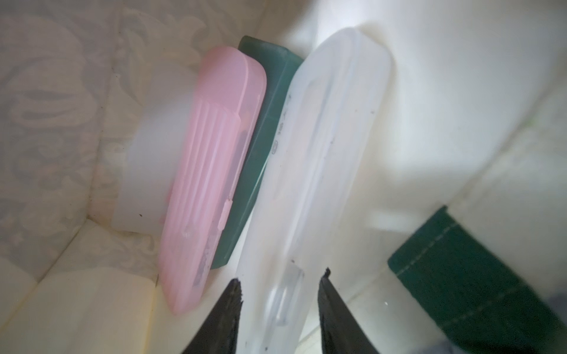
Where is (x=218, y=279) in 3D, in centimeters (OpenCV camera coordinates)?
(-6.4, 10.3, 21.0)

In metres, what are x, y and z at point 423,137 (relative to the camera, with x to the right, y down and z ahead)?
(0.070, -0.017, 0.097)

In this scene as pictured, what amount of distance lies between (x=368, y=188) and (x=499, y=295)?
6.3 centimetres

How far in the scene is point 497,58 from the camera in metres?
0.08

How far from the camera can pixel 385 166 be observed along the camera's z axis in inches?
4.30

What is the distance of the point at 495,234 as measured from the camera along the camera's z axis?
0.08 meters

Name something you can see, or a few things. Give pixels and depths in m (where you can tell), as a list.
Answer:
- green case (269, 129): 0.159 m
- frosted case (319, 171)
- canvas bag (429, 92): 0.096 m
- pink case (212, 171): 0.164 m

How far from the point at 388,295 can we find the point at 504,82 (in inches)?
4.04

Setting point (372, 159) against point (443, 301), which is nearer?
point (443, 301)

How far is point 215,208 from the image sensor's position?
0.17 m

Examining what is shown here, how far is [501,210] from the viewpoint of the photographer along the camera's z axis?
79 mm

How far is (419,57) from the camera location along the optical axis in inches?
3.92

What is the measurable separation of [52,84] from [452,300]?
28.4 centimetres

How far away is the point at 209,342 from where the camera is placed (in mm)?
60

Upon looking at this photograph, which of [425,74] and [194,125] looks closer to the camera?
[425,74]

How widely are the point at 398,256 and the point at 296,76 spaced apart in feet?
0.40

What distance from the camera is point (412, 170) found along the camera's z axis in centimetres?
10.0
